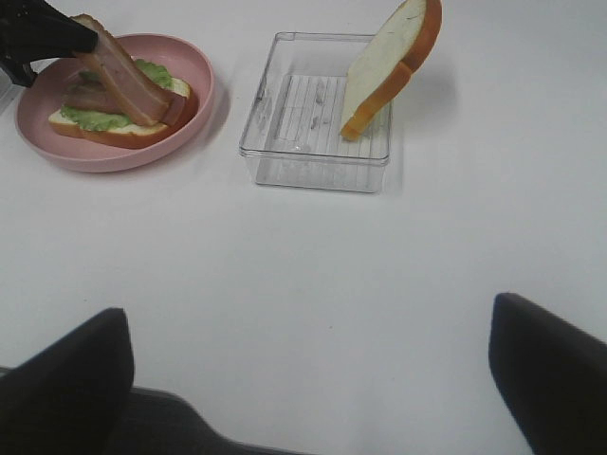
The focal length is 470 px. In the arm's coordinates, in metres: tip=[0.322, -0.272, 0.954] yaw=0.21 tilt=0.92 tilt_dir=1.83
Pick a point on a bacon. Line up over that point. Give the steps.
Bacon: at (142, 100)
Where the gripper would land: (315, 439)
Error right in the picture ≈ -0.164 m
Error up in the picture ≈ 0.305 m
Picture right, in the arm's axes = (cos(yaw), sin(yaw)) = (cos(0.21), sin(0.21)) = (0.978, 0.208)
Picture up, in the arm's axes = (-sin(yaw), cos(yaw)) = (-0.208, 0.978)
Move = error right × picture right + error up × picture up = -0.164 × (0.978, 0.208) + 0.305 × (-0.208, 0.978) = (-0.224, 0.264) m
New position = tip + move = (0.322, -0.272) + (-0.224, 0.264) = (0.098, -0.008) m
Length of the move = √((-0.224)² + 0.264²) = 0.346 m
Already lined up (within 0.02 m)? 0.346 ≥ 0.02, so no
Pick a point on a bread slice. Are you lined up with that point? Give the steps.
Bread slice: at (396, 51)
Where the gripper would land: (315, 439)
Error right in the picture ≈ 0.079 m
Error up in the picture ≈ 0.301 m
Picture right, in the arm's axes = (cos(yaw), sin(yaw)) = (cos(0.21), sin(0.21)) = (0.978, 0.208)
Picture up, in the arm's axes = (-sin(yaw), cos(yaw)) = (-0.208, 0.978)
Move = error right × picture right + error up × picture up = 0.079 × (0.978, 0.208) + 0.301 × (-0.208, 0.978) = (0.015, 0.311) m
New position = tip + move = (0.322, -0.272) + (0.015, 0.311) = (0.337, 0.039) m
Length of the move = √(0.015² + 0.311²) = 0.311 m
Lined up (within 0.02 m)? 0.311 ≥ 0.02, so no
